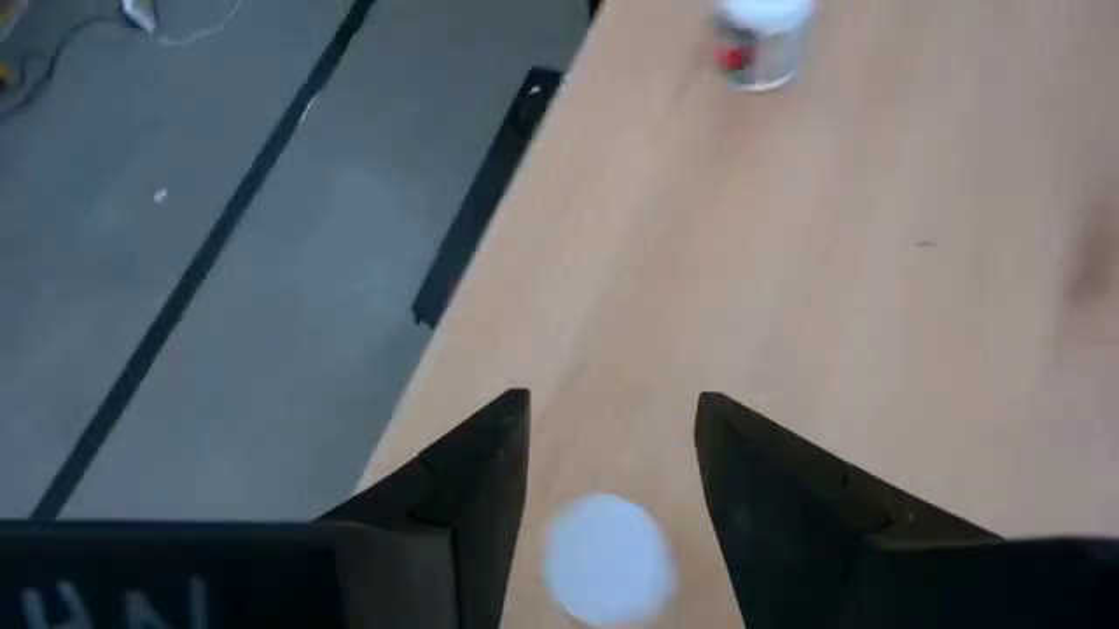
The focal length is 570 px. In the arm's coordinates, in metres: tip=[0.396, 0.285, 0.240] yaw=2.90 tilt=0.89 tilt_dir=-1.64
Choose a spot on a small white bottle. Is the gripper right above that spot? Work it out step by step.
Small white bottle: pixel (759, 25)
Where the gripper would land: (651, 505)
Error right in the picture ~ 0.056 m
Error up in the picture ~ 0.158 m
Picture right, in the arm's axes = (cos(yaw), sin(yaw)) = (cos(2.90), sin(2.90)) = (-0.971, 0.239)
Picture up, in the arm's axes = (-sin(yaw), cos(yaw)) = (-0.239, -0.971)
Move = error right * picture right + error up * picture up = 0.056 * (-0.971, 0.239) + 0.158 * (-0.239, -0.971) = (-0.092, -0.140) m
Goal = tip + move = (0.396, 0.285) + (-0.092, -0.140) = (0.304, 0.145) m
Length of the move = sqrt((-0.092)**2 + (-0.140)**2) = 0.168 m
Lined up (within 0.02 m)? 0.168 >= 0.02, so no
